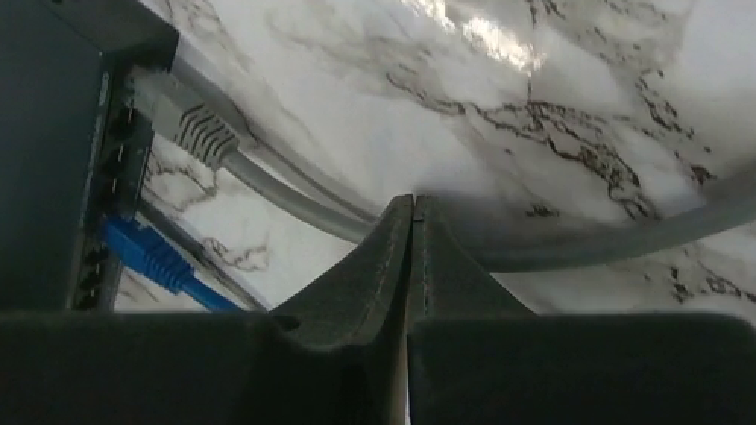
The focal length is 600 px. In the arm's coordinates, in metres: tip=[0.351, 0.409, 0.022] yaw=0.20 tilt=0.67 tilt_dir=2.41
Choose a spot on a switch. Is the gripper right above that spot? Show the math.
Switch: at (26, 111)
Spot straight below the gripper: (422, 201)
Gap right in the picture ≈ -0.116 m
Gap up in the picture ≈ 0.016 m
Picture right, in the arm's axes = (cos(yaw), sin(yaw)) = (cos(0.20), sin(0.20)) = (0.980, 0.199)
Picture up, in the arm's axes = (-sin(yaw), cos(yaw)) = (-0.199, 0.980)
Move = gap right × picture right + gap up × picture up = -0.116 × (0.980, 0.199) + 0.016 × (-0.199, 0.980) = (-0.117, -0.007) m
New position = tip + move = (0.351, 0.409) + (-0.117, -0.007) = (0.234, 0.402) m
Distance to move = √((-0.117)² + (-0.007)²) = 0.117 m
Lined up (within 0.02 m)? 0.117 ≥ 0.02, so no
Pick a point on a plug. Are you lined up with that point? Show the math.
Plug: at (195, 125)
Spot straight below the gripper: (422, 201)
Gap right in the picture ≈ -0.061 m
Gap up in the picture ≈ 0.016 m
Picture right, in the arm's axes = (cos(yaw), sin(yaw)) = (cos(0.20), sin(0.20)) = (0.980, 0.199)
Picture up, in the arm's axes = (-sin(yaw), cos(yaw)) = (-0.199, 0.980)
Move = gap right × picture right + gap up × picture up = -0.061 × (0.980, 0.199) + 0.016 × (-0.199, 0.980) = (-0.063, 0.004) m
New position = tip + move = (0.351, 0.409) + (-0.063, 0.004) = (0.288, 0.413) m
Distance to move = √((-0.063)² + 0.004²) = 0.063 m
Lined up (within 0.02 m)? 0.063 ≥ 0.02, so no
